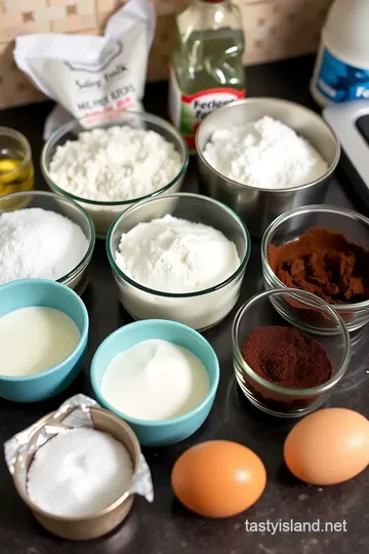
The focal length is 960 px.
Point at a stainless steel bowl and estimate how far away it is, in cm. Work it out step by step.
Position in the image: (265, 198)
Edges: (216, 198), (321, 118)
Span in the image = √((321 − 216)² + (198 − 118)²) = 132 px
True span ≈ 10.4 cm
Distance = focal length × true span ÷ span in the image = 960 × 10.4 ÷ 132 = 75.6 cm
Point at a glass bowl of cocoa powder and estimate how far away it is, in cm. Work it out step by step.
Position in the image: (287, 354)
Edges: (259, 292), (312, 410)
Span in the image = √((312 − 259)² + (410 − 292)²) = 129 px
True span ≈ 8.8 cm
Distance = focal length × true span ÷ span in the image = 960 × 8.8 ÷ 129 = 65.5 cm
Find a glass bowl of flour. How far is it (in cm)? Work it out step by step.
Position in the image: (114, 162)
Edges: (42, 171), (187, 152)
Span in the image = √((187 − 42)² + (171 − 152)²) = 146 px
True span ≈ 11.6 cm
Distance = focal length × true span ÷ span in the image = 960 × 11.6 ÷ 146 = 76.3 cm
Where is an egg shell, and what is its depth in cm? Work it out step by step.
Position in the image: (218, 478)
Edges: (171, 480), (265, 476)
Span in the image = √((265 − 171)² + (480 − 476)²) = 94 px
True span ≈ 5.8 cm
Distance = focal length × true span ÷ span in the image = 960 × 5.8 ÷ 94 = 59.2 cm
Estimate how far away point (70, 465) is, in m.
0.604
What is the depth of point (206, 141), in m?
0.791
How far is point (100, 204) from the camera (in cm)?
73.3
